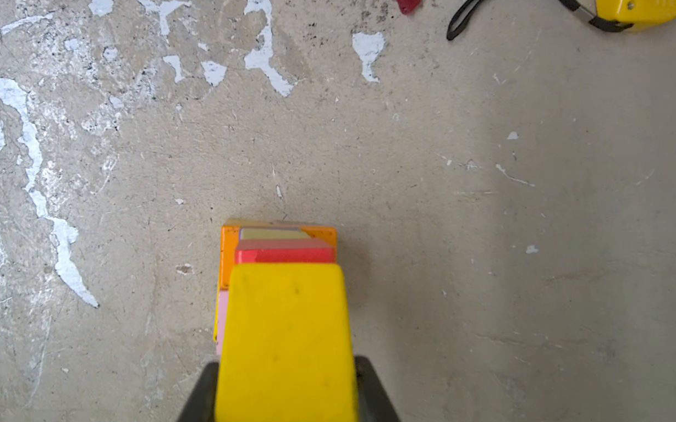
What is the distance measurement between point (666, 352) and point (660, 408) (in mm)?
36

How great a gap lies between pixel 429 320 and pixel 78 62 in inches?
10.23

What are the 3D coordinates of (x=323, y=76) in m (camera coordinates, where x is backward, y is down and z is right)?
(-0.227, -0.079, -0.010)

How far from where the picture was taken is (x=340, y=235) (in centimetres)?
23.7

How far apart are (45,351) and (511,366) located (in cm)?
28.9

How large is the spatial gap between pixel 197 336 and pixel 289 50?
171mm

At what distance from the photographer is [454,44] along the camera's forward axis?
9.81 inches

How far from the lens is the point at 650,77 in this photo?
0.29 m

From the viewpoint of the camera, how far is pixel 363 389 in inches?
3.43

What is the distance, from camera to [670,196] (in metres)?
0.30

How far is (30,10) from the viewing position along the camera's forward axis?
0.581ft

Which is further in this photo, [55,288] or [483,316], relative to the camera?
[483,316]

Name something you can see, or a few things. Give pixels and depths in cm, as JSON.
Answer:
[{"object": "yellow block", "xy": [284, 312], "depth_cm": 9.2}]

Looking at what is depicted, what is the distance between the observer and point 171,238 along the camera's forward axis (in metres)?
0.21

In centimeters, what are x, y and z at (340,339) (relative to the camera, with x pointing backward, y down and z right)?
(-9.1, 2.8, 0.0)

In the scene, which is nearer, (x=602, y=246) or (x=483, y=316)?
(x=483, y=316)

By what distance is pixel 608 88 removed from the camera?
0.28m

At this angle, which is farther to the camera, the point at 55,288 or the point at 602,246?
the point at 602,246
